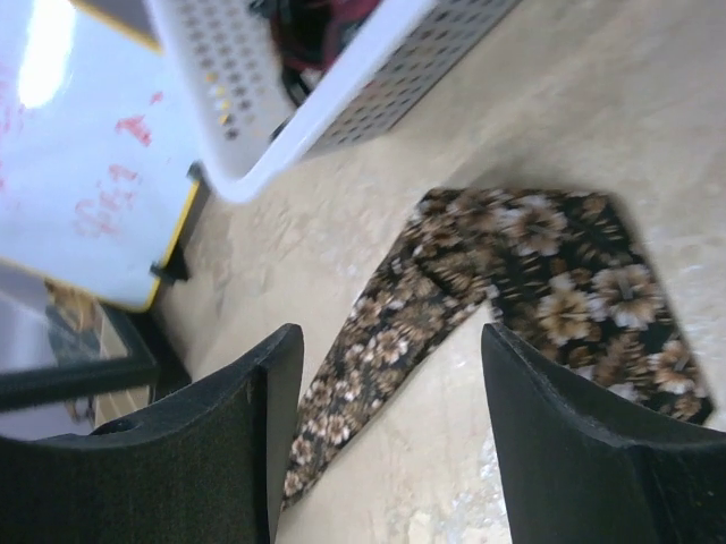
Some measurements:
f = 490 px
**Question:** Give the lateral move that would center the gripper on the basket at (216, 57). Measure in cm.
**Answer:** Best guess: 10.5 centimetres left.

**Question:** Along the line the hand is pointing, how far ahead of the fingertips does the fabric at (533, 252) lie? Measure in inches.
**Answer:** That'd be 2.6 inches.

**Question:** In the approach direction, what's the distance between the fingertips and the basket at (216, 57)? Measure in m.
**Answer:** 0.202 metres forward.

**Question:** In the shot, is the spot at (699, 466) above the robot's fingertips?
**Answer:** No.

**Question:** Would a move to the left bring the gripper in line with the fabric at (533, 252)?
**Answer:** no

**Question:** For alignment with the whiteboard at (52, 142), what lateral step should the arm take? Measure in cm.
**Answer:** Just about 30.2 centimetres left.

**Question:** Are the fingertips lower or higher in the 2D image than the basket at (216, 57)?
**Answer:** In the 2D image, the fingertips appear lower than the basket at (216, 57).

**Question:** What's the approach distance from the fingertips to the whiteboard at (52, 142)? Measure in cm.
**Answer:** I'd say 28.1 centimetres.

